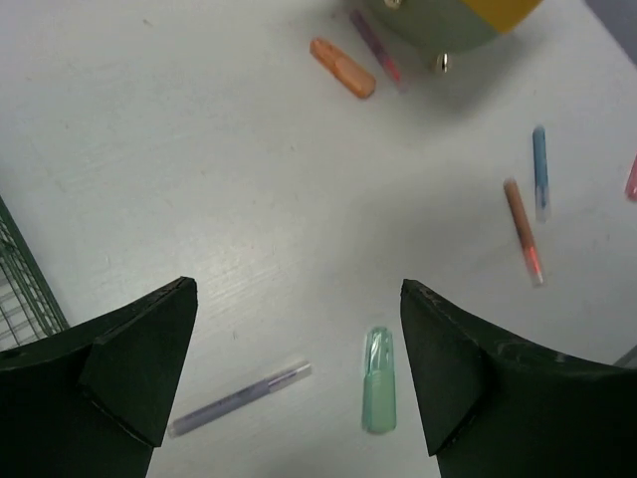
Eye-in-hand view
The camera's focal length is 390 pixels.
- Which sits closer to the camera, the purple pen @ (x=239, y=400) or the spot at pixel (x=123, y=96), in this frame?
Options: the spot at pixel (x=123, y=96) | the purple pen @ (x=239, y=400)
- the purple pen @ (x=239, y=400)
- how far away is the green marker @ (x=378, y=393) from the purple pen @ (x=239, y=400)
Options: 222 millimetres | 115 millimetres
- 115 millimetres
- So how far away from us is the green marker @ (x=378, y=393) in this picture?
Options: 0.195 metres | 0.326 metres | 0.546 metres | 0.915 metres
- 0.326 metres
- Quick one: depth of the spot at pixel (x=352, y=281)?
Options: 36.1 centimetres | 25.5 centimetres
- 36.1 centimetres
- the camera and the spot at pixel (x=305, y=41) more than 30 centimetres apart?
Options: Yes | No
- Yes
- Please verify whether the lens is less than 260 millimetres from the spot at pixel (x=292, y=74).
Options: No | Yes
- No
